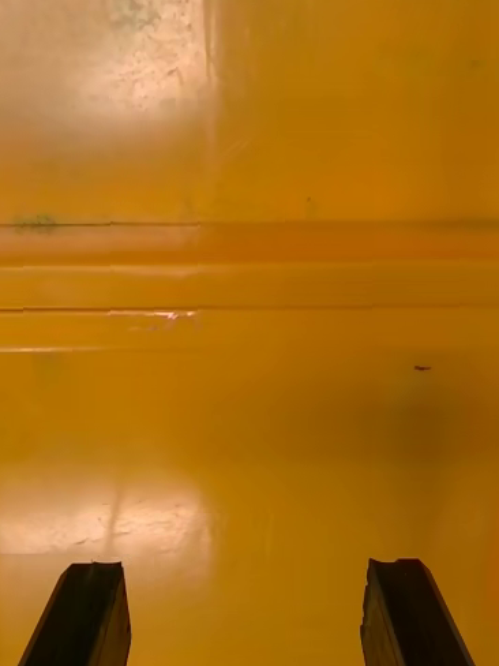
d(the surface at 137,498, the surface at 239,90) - 19.8 centimeters
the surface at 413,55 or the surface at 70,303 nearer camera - the surface at 70,303
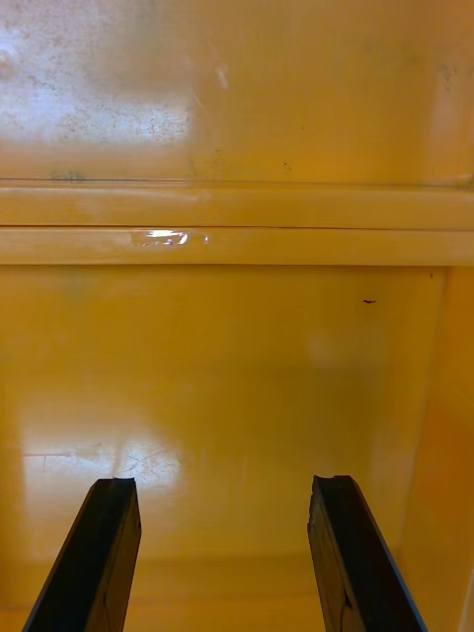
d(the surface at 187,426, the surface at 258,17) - 23.5 centimeters
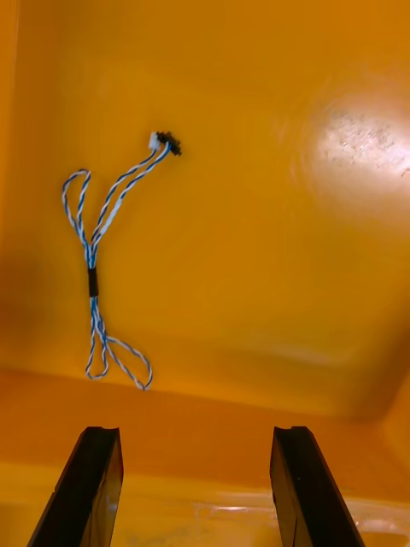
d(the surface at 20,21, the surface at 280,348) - 23.7 centimeters
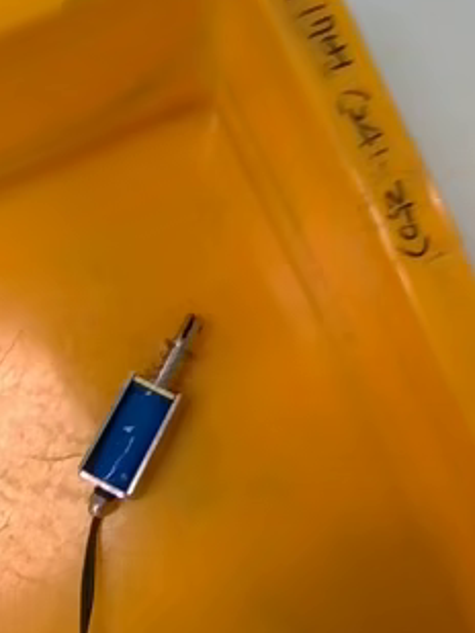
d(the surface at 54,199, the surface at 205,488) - 9.2 centimeters
